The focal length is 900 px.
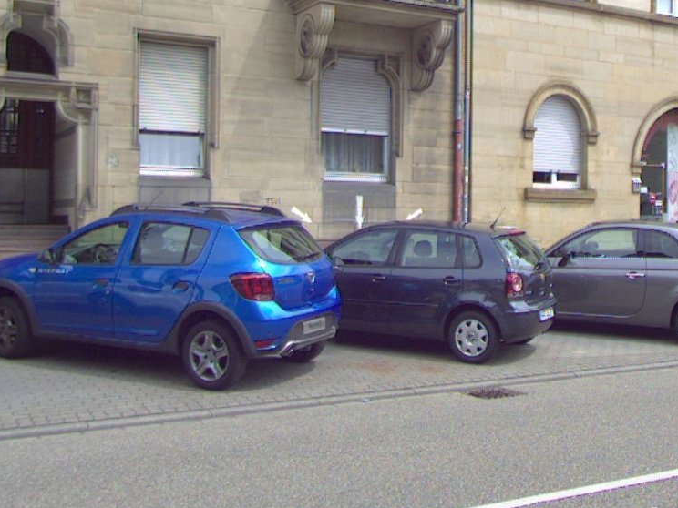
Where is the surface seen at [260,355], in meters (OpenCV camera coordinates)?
(-0.81, 1.02, 9.67)

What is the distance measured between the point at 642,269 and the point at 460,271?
2.94 m

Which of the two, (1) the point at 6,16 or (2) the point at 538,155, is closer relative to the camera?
(1) the point at 6,16

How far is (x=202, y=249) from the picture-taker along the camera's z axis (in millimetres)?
8471

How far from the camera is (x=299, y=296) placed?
8.78 m

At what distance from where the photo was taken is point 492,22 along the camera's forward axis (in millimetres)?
16866

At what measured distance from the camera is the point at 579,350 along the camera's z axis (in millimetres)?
10269

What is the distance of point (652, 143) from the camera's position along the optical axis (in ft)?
73.6

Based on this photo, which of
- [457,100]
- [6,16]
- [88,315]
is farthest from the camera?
[457,100]

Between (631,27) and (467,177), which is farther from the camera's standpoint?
(631,27)

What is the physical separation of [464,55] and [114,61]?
6444mm

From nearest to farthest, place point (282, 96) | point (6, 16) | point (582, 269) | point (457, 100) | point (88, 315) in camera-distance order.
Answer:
point (88, 315), point (582, 269), point (6, 16), point (282, 96), point (457, 100)

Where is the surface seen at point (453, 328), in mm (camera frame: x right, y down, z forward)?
(1279, 789, 9910)

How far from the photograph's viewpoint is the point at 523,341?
417 inches

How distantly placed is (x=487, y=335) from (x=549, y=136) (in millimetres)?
9051

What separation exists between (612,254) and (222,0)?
738 centimetres

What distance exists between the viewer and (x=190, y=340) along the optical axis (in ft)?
27.9

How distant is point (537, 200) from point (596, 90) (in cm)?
269

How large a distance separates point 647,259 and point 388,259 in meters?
3.58

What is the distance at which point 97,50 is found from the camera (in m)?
13.7

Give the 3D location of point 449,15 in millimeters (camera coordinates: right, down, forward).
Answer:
(2068, -4267, 16361)

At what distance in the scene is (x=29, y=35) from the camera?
624 inches

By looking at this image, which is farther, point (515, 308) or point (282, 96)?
point (282, 96)
